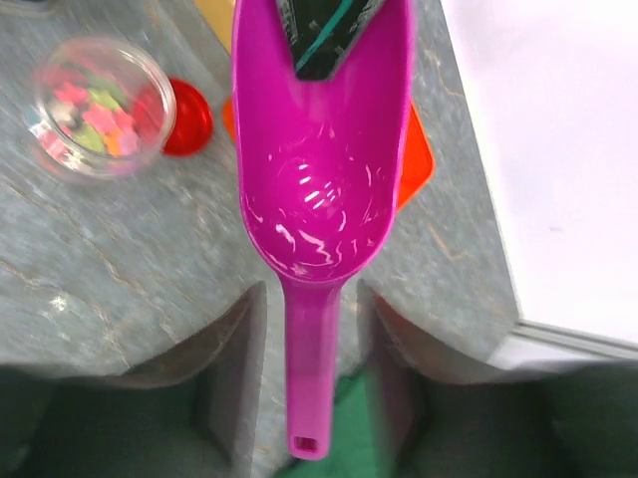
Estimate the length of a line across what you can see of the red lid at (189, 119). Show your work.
Real span: about 5.8 cm
Opposite edges: (187, 155), (192, 87)
Span in pixels = sqrt((192 - 187)^2 + (155 - 87)^2) = 68 px
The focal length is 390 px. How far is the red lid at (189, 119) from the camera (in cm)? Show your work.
Distance = focal length * real span / span in pixels = 390 * 5.8 / 68 = 33.3 cm
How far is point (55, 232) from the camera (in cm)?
28.9
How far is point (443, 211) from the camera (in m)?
0.567
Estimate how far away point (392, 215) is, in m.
0.143
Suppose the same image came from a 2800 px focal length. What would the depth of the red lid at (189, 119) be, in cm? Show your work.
Distance = focal length * real span / span in pixels = 2800 * 5.8 / 68 = 238.8 cm
